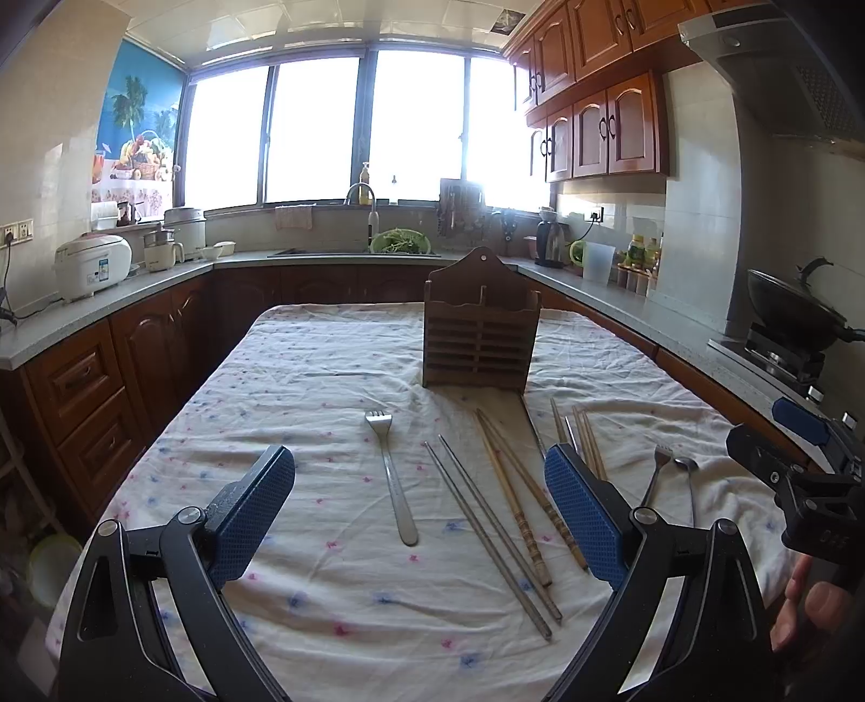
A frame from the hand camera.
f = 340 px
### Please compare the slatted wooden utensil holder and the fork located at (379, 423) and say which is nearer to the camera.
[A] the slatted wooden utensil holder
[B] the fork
[B]

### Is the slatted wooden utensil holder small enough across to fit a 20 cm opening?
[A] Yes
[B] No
[A]

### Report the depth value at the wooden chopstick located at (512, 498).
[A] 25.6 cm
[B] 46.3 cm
[A]

